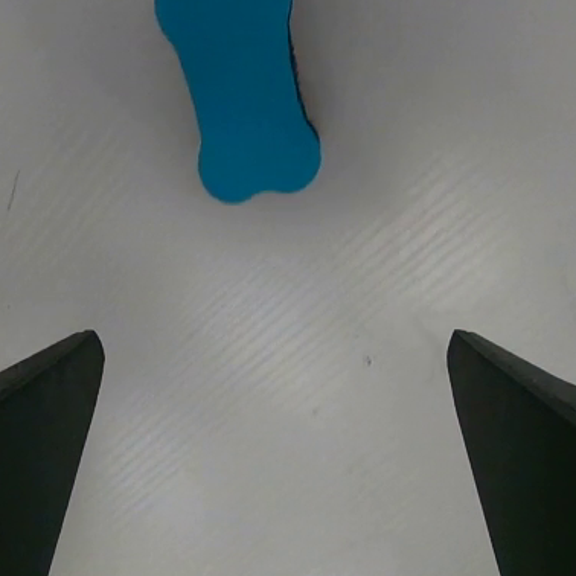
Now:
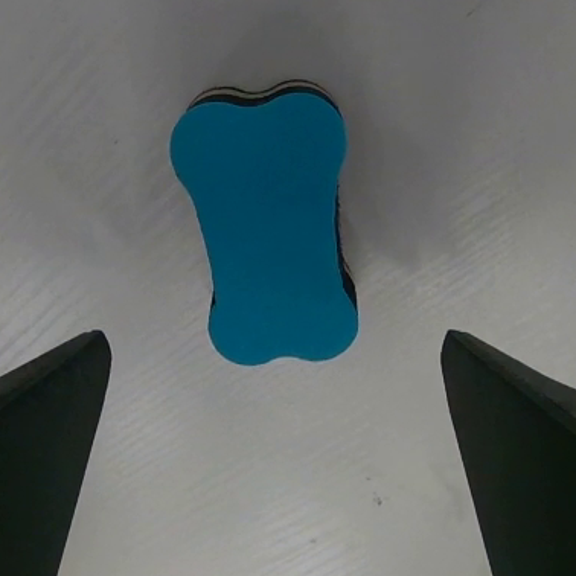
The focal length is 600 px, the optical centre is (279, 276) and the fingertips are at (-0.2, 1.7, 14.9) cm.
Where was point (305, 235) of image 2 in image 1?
[268, 74]
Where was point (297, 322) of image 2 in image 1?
[271, 156]
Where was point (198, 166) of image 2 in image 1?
[179, 20]
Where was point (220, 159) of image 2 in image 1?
[195, 12]
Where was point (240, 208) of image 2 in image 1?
[214, 54]
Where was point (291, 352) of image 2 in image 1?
[269, 186]
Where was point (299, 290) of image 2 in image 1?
[269, 125]
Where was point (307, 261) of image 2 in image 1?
[272, 98]
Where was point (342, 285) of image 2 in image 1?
[303, 118]
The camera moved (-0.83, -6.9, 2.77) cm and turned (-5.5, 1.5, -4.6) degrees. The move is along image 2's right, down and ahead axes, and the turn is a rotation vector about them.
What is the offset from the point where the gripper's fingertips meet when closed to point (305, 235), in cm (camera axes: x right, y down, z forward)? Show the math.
Match in image 1: (268, 74)
Lens distortion: small
Corrected for the turn = (268, 74) rotated by (5.5, -1.5, 4.6) degrees = (271, 7)
Disparity in y = 7 - 235 = -228 px
Pixels from centre = 7 - 276 = -269 px
Depth = (focal length * move down - pixels from centre * move ahead) / disparity = (600 * (-6.9) - (-269) * 2.77) / (-228) = (-4140 - (-745.13)) / (-228) = -3394.87 / (-228) = 14.9 cm
Right of the camera = (x - centre x) * depth / focal length = (305 - 279) * 14.9 / 600 = 0.6 cm
Down from the camera = (y - centre y) * depth / focal length = (235 - 276) * 14.9 / 600 = -1.0 cm
Offset = (right, down, depth) - fingertips = (0.6, -1.0, 14.9) - (-0.2, 1.7, 14.9) = (0.8, -2.7, 0.0) cm
Between the fingers? no
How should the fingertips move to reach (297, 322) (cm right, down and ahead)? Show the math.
Match in image 1: (271, 156)
Lens distortion: small
Corrected for the turn = (271, 156) rotated by (5.5, -1.5, 4.6) degrees = (267, 94)
Disparity in y = 94 - 322 = -228 px
Pixels from centre = 94 - 276 = -182 px
Depth = (focal length * move down - pixels from centre * move ahead) / disparity = (600 * (-6.9) - (-182) * 2.77) / (-228) = (-4140 - (-504.14)) / (-228) = -3635.86 / (-228) = 15.9 cm
Right of the camera = (x - centre x) * depth / focal length = (297 - 279) * 15.9 / 600 = 0.5 cm
Down from the camera = (y - centre y) * depth / focal length = (322 - 276) * 15.9 / 600 = 1.2 cm
Offset = (right, down, depth) - fingertips = (0.5, 1.2, 15.9) - (-0.2, 1.7, 14.9) = (0.7, -0.5, 1.0) cm
Between the fingers? maybe
